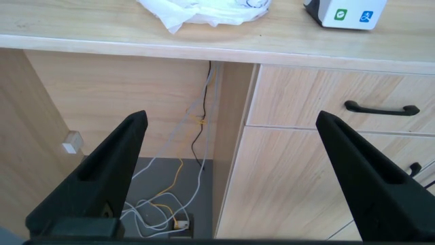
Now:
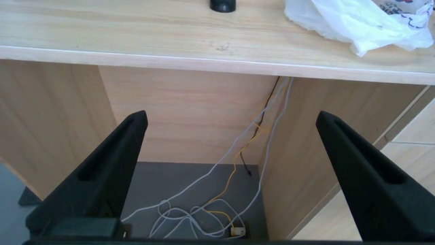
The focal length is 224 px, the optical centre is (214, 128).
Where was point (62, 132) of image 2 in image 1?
out of view
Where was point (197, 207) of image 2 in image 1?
[144, 200]
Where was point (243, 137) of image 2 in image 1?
[190, 130]
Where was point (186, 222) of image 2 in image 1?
[130, 215]
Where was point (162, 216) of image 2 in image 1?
hidden
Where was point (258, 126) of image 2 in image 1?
[203, 118]
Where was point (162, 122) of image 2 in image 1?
[106, 114]
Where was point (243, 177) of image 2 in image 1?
[195, 171]
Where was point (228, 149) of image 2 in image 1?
[179, 143]
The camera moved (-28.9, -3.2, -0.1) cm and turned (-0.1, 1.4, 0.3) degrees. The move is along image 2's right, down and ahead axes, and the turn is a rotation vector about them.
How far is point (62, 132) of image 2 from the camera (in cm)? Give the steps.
In image 1: out of view, so can't triangulate
Depth ≈ 63.3 cm
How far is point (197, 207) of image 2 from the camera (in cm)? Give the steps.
In image 1: (144, 200)
Lens distortion: small
Without the rotation = (144, 200) rotated by (0.1, -1.4, -0.3) degrees = (138, 201)
Disparity in x = 138 − 197 = -59 px
Pixels from centre = 138 − 214 = -76 px
Depth = (focal length × move right − pixels from centre × move ahead) / disparity = (224 × (-28.9) − (-76) × (-0.1)) / (-59) = (-6473.6 − 7.6) / (-59) = -6481.2 / (-59) = 109.9 cm
